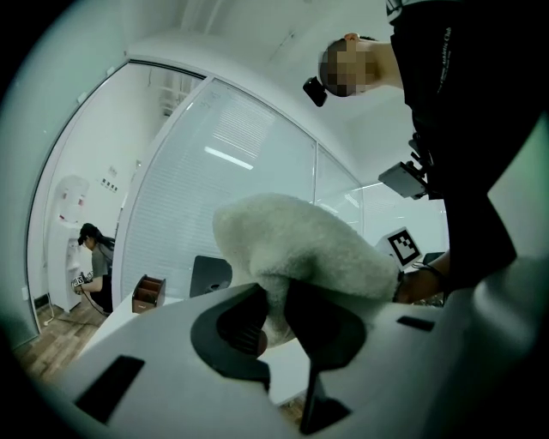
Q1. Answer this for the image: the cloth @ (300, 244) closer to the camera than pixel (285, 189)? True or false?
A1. true

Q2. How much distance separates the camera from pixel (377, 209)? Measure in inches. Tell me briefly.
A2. The distance between the lens and pixel (377, 209) is 65.3 in.

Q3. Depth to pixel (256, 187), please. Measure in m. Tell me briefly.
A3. The depth of pixel (256, 187) is 0.855 m.

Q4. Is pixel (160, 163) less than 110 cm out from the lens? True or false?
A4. true

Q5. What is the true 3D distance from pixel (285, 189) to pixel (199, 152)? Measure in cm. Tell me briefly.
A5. The actual distance between pixel (285, 189) and pixel (199, 152) is close to 64.9 cm.

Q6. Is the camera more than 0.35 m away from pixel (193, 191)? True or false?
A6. true

